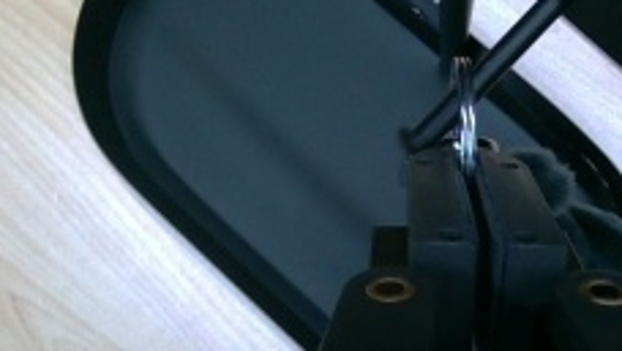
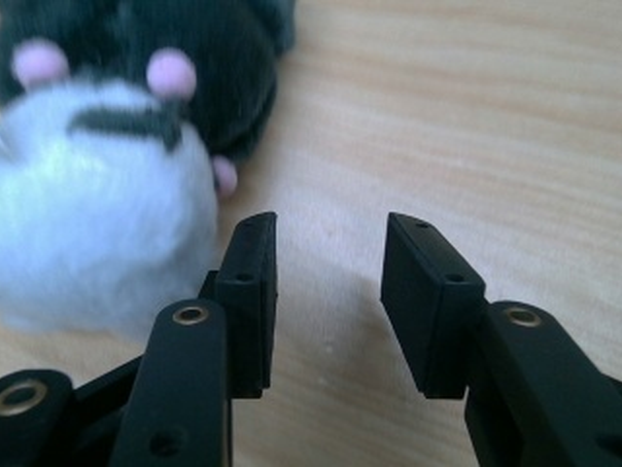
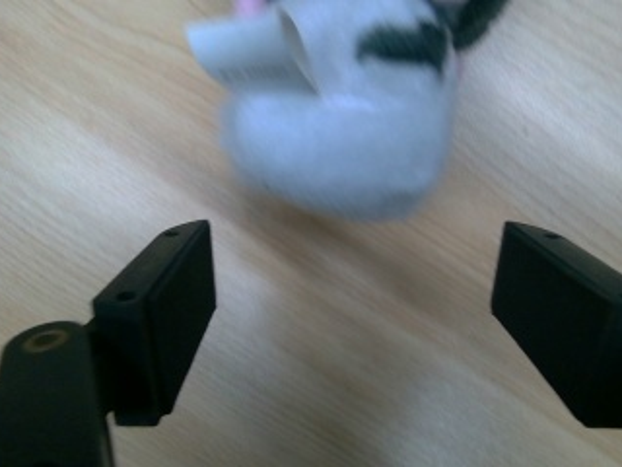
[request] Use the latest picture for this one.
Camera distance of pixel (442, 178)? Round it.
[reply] about 0.12 m
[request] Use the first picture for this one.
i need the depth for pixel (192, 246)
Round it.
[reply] about 0.31 m
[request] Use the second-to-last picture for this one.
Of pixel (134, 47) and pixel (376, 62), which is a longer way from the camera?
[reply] pixel (376, 62)
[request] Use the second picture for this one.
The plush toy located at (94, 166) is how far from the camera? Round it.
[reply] about 0.07 m
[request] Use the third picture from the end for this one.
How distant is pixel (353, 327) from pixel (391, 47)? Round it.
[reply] about 0.24 m
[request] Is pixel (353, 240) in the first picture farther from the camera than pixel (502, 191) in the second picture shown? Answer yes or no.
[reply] yes
